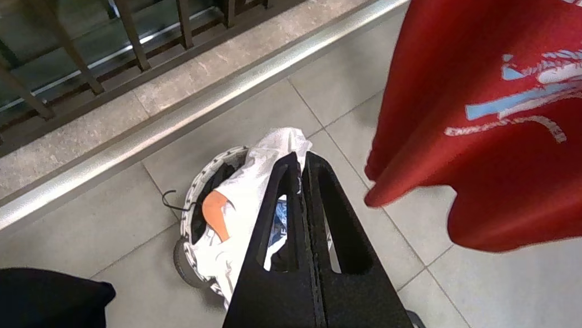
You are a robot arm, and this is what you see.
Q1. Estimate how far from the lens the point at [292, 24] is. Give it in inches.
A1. 42.0 in

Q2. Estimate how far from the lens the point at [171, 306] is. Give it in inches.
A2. 38.7 in

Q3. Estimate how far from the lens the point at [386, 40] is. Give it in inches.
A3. 56.2 in

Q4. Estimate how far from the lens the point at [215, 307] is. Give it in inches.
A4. 39.4 in

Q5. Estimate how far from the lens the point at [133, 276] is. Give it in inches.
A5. 38.9 in

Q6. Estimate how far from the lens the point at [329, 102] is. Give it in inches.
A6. 51.9 in

